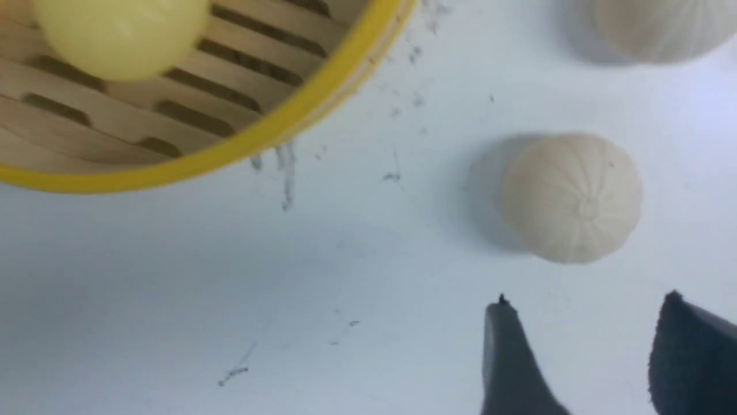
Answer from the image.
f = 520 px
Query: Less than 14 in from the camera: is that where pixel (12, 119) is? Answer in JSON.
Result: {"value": true}
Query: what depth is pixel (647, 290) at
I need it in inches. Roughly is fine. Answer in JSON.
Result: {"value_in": 9}
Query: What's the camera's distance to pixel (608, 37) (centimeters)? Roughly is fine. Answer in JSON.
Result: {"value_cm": 20}
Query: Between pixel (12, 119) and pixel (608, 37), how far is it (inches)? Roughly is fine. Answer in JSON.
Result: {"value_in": 9}
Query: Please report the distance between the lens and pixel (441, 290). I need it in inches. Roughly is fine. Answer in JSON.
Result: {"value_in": 9}
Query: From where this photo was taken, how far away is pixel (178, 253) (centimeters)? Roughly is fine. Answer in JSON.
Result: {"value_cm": 23}
